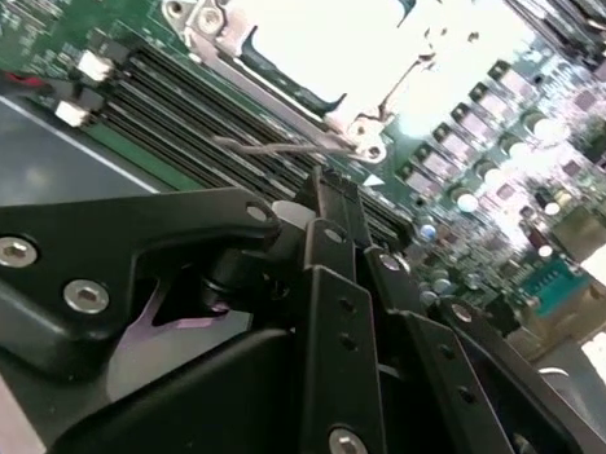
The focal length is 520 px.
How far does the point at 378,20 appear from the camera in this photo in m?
0.181

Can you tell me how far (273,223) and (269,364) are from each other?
0.042 meters

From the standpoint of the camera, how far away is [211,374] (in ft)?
0.249

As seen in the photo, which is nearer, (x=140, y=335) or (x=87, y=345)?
(x=87, y=345)

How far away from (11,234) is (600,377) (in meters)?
0.218

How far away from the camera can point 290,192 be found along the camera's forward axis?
0.712ft

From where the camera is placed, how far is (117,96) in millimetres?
193

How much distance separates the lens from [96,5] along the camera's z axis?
0.597 ft

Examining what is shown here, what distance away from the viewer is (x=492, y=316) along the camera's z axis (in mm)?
249

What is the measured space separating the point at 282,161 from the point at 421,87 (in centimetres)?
6.2

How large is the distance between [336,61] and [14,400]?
0.156 metres

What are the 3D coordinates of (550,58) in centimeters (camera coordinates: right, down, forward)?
(9.4, -6.4, 19.7)

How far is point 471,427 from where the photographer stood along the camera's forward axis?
80 mm

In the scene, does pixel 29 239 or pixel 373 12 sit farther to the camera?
pixel 373 12

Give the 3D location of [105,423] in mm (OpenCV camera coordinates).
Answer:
(-24, 24, 61)

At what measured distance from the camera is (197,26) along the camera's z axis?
182 mm

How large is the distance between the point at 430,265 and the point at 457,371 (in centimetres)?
15.3

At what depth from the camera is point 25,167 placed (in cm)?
18.4

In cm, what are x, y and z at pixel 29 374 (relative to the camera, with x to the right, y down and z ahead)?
(-3.8, 2.1, 6.9)

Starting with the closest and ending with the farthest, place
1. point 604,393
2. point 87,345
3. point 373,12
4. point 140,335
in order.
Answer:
point 87,345 → point 140,335 → point 373,12 → point 604,393

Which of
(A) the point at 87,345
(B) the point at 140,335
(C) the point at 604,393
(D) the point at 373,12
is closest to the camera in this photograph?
(A) the point at 87,345

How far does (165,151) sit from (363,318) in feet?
0.450

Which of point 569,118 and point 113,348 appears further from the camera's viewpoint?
point 569,118
